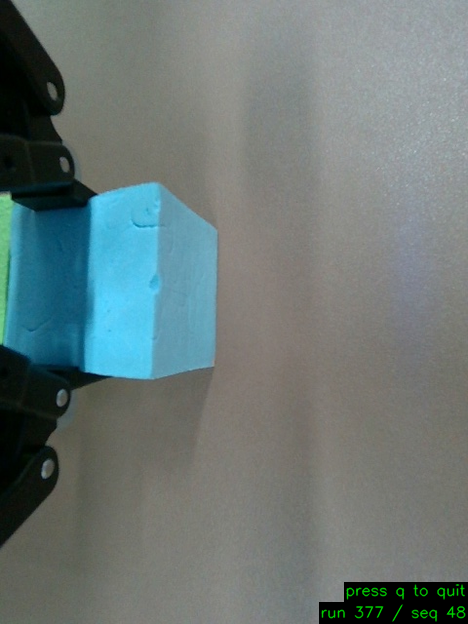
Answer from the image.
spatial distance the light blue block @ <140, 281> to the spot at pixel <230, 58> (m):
0.13
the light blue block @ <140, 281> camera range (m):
0.12
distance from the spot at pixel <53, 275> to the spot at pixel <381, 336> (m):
0.12
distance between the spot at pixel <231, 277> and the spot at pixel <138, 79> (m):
0.12
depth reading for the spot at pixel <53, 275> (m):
0.13
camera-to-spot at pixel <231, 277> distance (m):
0.16
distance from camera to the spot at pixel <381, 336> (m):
0.14
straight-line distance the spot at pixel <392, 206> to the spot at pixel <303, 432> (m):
0.09
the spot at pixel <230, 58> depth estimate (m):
0.18
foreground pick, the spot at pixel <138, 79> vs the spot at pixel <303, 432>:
spot at pixel <303, 432>
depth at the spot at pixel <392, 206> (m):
0.15
